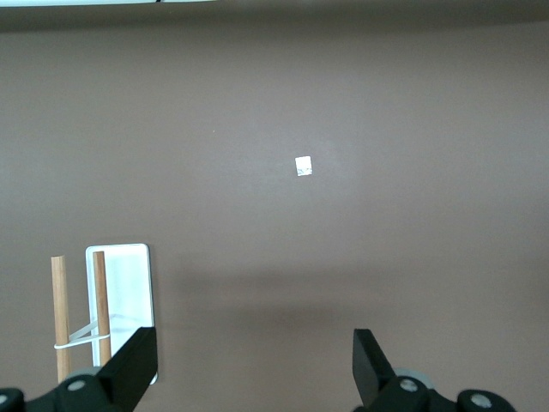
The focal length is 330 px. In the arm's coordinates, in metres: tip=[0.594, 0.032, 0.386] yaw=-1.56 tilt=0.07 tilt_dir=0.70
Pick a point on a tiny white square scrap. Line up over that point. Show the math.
Tiny white square scrap: pixel (304, 166)
Spot straight below the gripper: (281, 237)
Error right in the image ≈ 0.039 m
Error up in the image ≈ 0.119 m
Image right, in the arm's axes = (cos(yaw), sin(yaw)) = (cos(-1.56), sin(-1.56)) = (0.011, -1.000)
Image up, in the arm's axes = (-sin(yaw), cos(yaw)) = (1.000, 0.011)
Move = error right × image right + error up × image up = 0.039 × (0.011, -1.000) + 0.119 × (1.000, 0.011) = (0.119, -0.038) m
Target = tip + move = (0.594, 0.032) + (0.119, -0.038) = (0.713, -0.006) m
Length of the move = √(0.119² + (-0.038)²) = 0.125 m
Already lined up (within 0.02 m)? 0.125 ≥ 0.02, so no
